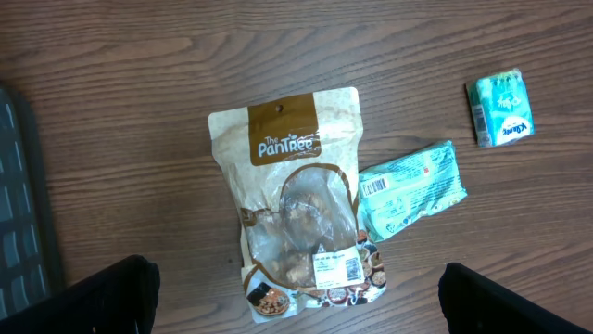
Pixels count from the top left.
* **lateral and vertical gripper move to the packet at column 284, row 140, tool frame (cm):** left: 1.2; down: 3.2
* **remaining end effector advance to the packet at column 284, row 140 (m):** 0.201
